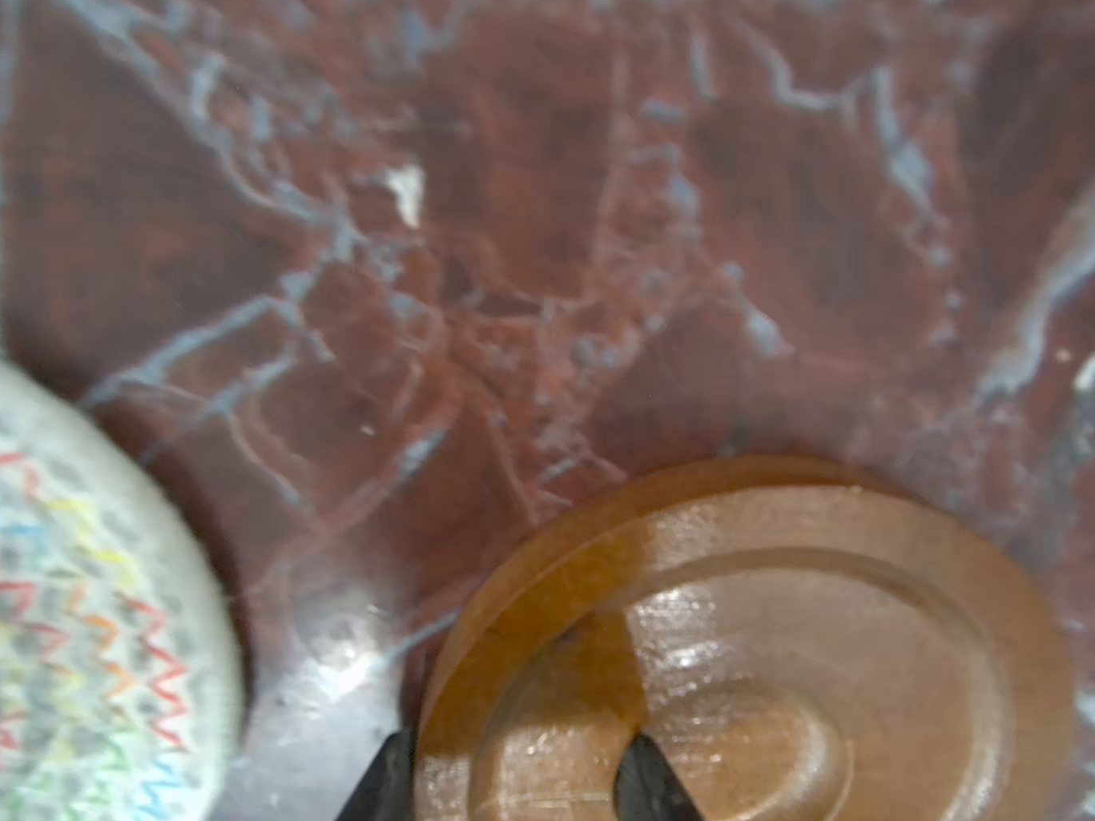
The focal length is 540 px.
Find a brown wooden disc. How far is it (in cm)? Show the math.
Position in the image: (758, 611)
Edges: (428, 692), (1069, 692)
Apparent span = 1069 - 428 = 641 px
Actual span ≈ 10.5 cm
Distance = focal length × actual span / apparent span = 540 × 10.5 / 641 = 8.8 cm
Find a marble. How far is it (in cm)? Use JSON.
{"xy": [432, 247], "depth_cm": 7.2}
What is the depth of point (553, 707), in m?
0.088
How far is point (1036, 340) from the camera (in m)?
0.079
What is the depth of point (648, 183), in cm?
7.0
